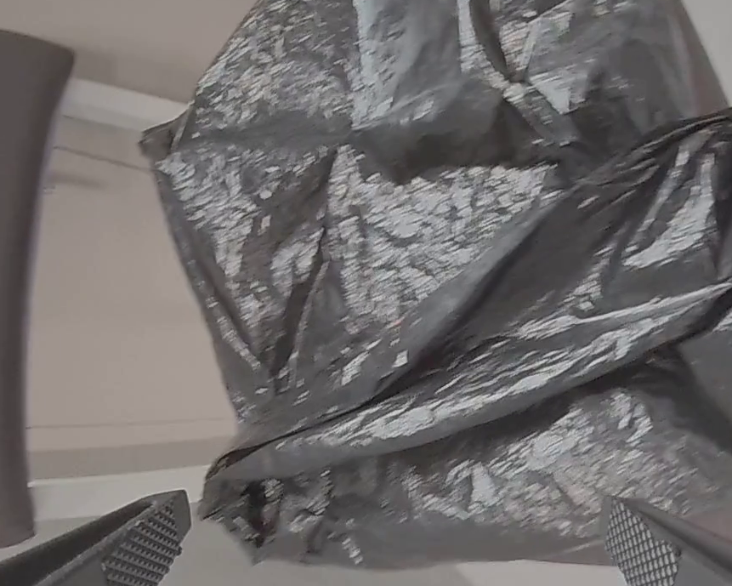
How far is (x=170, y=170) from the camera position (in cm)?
27.8

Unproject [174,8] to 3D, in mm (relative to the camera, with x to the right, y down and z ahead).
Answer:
(-215, -315, 413)

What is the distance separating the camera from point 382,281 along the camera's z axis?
0.229m

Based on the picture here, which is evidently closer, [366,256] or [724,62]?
[366,256]

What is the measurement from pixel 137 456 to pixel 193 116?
0.561 meters

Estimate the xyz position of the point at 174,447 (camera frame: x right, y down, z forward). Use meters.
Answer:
(-0.321, 0.258, 0.681)

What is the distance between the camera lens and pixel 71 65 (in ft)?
1.047

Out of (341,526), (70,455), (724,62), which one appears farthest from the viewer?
(70,455)

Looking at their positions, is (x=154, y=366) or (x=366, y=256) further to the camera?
(x=154, y=366)

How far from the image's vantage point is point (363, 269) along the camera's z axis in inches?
9.42

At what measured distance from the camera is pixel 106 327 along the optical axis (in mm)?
539

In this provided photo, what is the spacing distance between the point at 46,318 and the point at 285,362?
404mm

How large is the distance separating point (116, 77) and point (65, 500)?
415mm

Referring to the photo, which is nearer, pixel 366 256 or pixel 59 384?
pixel 366 256

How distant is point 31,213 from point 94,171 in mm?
197

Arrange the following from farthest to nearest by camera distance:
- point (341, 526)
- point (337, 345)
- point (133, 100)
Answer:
point (133, 100), point (337, 345), point (341, 526)

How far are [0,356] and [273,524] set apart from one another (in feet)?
0.697

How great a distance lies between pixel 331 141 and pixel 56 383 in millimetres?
528

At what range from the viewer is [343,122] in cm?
24.4

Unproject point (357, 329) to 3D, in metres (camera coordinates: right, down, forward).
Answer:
(-0.005, 0.020, 0.244)

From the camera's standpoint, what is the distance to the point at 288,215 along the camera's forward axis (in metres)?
0.262

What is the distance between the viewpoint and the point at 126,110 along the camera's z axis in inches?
14.38

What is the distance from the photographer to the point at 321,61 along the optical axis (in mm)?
245
